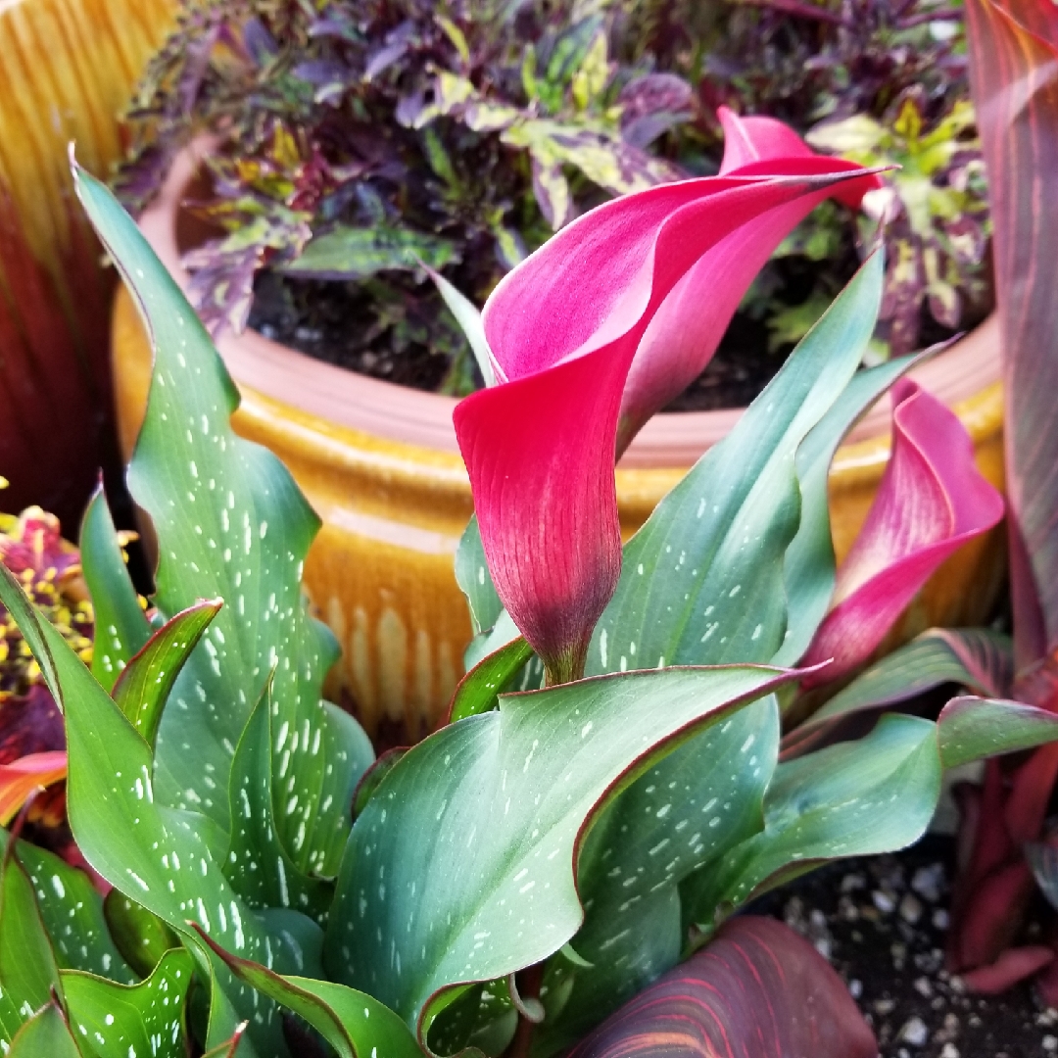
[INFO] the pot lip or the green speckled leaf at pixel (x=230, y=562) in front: the green speckled leaf
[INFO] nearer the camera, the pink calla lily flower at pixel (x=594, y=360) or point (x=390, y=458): the pink calla lily flower at pixel (x=594, y=360)
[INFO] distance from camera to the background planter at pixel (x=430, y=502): 59.7cm
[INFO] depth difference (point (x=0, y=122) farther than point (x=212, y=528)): 21.1cm
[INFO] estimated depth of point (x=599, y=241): 37.0cm
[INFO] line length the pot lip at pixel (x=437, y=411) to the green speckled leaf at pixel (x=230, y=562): 12.9cm
